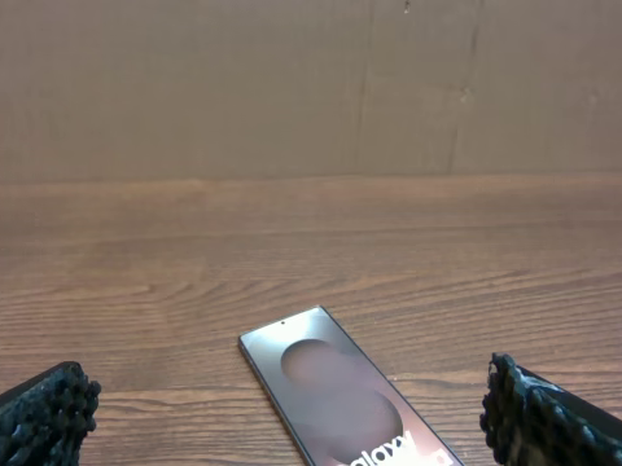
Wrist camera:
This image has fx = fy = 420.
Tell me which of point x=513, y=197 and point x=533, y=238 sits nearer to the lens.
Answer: Point x=533, y=238
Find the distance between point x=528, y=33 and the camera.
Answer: 571 mm
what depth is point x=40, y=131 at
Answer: 551 mm
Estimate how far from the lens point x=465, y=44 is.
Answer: 569 mm
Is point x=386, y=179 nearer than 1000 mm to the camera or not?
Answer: Yep
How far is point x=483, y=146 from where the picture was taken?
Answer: 642 mm
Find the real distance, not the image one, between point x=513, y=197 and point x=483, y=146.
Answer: 99 mm
